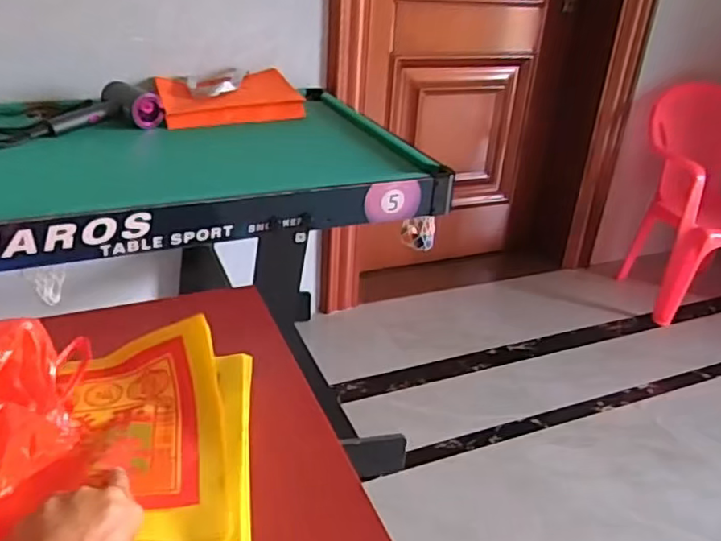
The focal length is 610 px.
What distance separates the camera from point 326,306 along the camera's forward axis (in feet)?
6.144

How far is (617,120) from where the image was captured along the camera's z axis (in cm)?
193.6

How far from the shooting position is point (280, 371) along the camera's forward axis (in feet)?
2.335

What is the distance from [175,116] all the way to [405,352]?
895mm

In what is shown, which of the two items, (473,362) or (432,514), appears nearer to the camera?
(432,514)

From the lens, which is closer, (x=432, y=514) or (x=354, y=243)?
(x=432, y=514)

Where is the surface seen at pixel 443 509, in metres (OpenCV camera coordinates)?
(0.167, 0.479, 1.220)

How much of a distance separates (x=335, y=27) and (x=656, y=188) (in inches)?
48.75

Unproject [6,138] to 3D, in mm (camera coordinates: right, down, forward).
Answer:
(-654, -245, 1124)

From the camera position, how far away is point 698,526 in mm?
1174

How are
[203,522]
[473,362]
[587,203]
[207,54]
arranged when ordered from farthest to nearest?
[587,203] > [473,362] > [207,54] > [203,522]

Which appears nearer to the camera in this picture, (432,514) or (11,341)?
(11,341)

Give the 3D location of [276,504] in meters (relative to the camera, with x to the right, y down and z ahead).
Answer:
(-0.075, 0.209, 0.544)

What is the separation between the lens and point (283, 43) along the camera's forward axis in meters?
1.471

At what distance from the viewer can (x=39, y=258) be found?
796 mm

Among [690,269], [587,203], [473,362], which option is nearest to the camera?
[473,362]

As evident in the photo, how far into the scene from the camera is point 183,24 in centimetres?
138.3

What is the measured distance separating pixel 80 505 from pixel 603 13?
197.3cm

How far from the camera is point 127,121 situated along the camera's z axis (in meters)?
1.210

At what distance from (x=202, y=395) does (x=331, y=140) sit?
0.711 m

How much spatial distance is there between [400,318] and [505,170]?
0.748 metres

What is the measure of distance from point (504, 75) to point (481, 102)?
109mm

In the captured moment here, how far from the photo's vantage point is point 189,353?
0.627 meters
